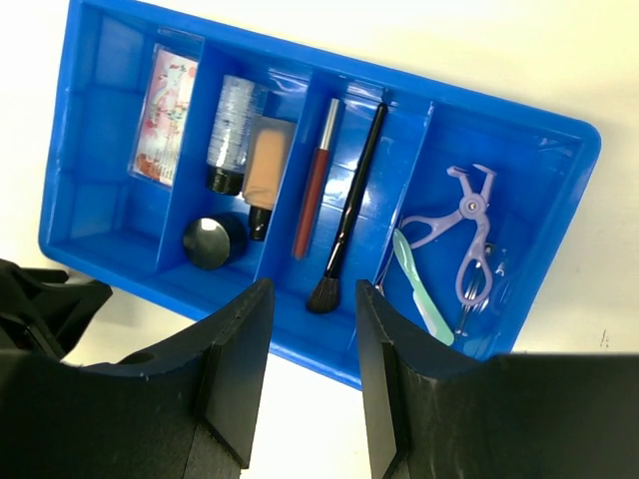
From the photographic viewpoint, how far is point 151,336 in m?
0.39

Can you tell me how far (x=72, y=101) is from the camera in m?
0.28

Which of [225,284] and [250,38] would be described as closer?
[250,38]

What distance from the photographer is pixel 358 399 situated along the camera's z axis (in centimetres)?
35.4

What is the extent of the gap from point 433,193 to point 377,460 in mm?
252

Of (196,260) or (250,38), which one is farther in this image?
(196,260)

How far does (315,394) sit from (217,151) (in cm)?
23.3

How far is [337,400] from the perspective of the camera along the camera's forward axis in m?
0.36

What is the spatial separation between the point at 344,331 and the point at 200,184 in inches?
6.60

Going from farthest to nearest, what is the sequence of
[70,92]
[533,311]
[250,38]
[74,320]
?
1. [74,320]
2. [533,311]
3. [70,92]
4. [250,38]

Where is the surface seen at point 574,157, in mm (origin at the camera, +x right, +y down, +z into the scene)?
(136, -44, 215)

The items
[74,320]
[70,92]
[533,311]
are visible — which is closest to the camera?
[70,92]

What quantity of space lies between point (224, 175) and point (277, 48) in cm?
11.1

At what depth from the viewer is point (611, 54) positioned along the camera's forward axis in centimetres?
26.7

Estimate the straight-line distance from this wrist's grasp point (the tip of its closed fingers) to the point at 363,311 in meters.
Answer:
0.04

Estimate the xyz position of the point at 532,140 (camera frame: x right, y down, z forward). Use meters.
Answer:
(0.130, -0.061, 0.247)

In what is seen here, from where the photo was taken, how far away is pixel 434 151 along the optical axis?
0.30 metres

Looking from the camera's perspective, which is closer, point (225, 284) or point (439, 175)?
point (439, 175)

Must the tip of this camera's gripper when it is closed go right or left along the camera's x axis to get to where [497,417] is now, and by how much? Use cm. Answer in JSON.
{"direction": "right", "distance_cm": 2.0}

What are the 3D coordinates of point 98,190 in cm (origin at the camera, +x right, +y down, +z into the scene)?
(-19.6, -4.0, 33.1)

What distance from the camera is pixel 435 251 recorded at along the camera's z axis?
1.019 feet

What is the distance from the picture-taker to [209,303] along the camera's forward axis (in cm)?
29.1

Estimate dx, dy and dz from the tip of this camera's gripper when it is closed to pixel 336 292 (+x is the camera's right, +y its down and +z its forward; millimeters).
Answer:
(13, 28, 181)

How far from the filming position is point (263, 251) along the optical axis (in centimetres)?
28.7

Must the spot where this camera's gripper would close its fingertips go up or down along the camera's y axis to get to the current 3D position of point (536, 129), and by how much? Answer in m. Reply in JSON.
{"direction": "up", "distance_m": 0.079}

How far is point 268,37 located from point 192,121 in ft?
0.29

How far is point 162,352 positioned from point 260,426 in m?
0.35
